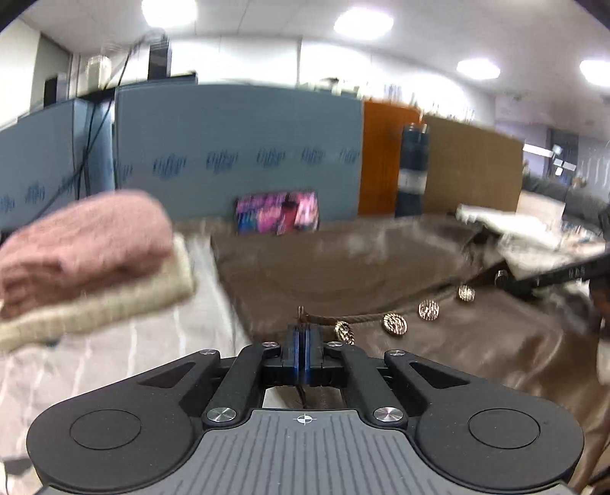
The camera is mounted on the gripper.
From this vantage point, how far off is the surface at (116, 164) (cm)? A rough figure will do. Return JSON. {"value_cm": 33}
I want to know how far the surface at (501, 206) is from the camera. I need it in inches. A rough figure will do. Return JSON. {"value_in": 28}
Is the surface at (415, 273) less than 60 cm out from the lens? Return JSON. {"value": true}
